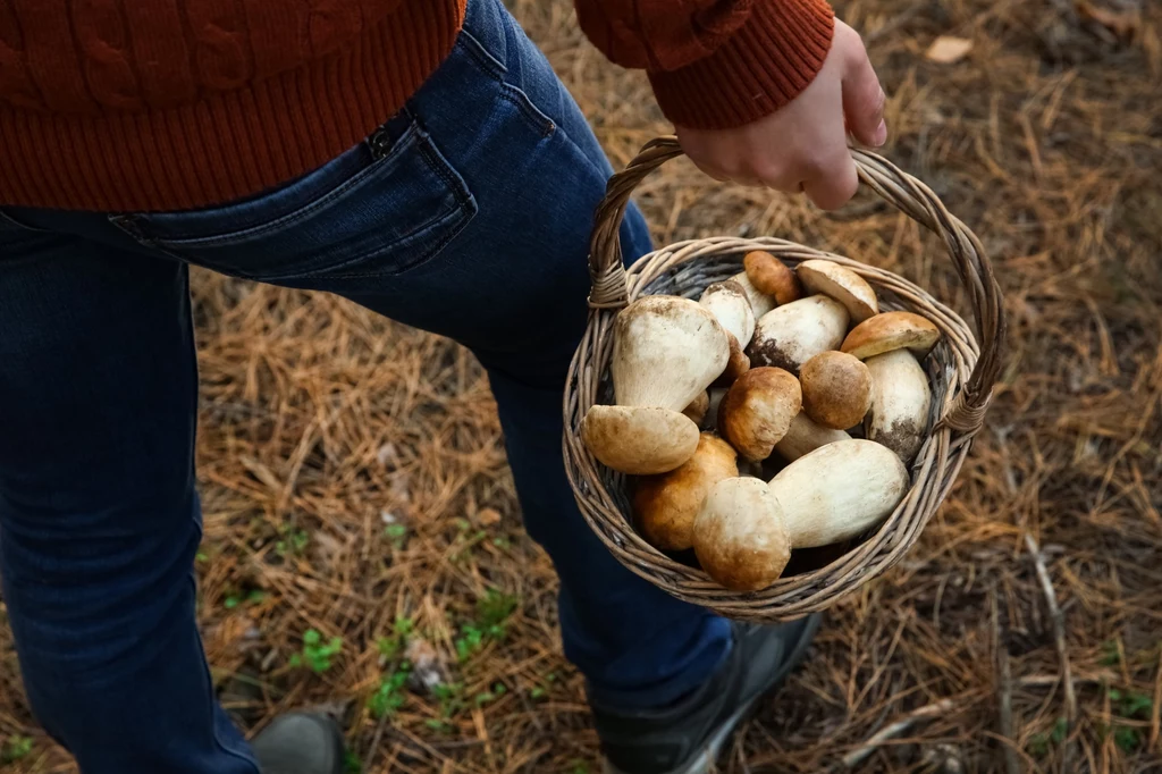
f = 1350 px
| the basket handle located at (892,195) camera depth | 78 centimetres |
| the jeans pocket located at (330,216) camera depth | 70 centimetres |
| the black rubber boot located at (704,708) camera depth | 108 centimetres |
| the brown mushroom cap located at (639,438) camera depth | 80 centimetres |
